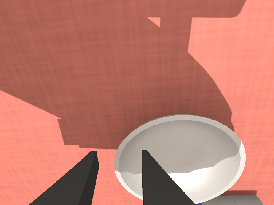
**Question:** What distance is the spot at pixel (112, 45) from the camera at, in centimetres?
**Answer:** ~9.1 centimetres

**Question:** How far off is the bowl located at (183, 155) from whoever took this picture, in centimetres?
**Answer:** ~12.1 centimetres

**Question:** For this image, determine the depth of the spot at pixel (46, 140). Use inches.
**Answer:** ~4.9 inches

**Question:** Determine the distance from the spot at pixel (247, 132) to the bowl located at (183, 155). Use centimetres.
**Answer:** ~4.4 centimetres

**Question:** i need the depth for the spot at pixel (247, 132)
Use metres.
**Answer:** ~0.115 metres

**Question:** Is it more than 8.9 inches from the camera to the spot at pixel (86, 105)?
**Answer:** no

